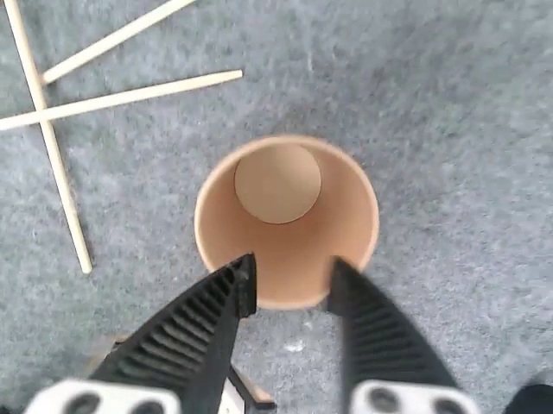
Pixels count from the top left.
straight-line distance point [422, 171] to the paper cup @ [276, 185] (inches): 4
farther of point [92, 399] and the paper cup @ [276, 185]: paper cup @ [276, 185]
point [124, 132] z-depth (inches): 9
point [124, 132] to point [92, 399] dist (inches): 7
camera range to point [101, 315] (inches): 10
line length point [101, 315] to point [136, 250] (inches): 2
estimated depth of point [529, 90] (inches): 9
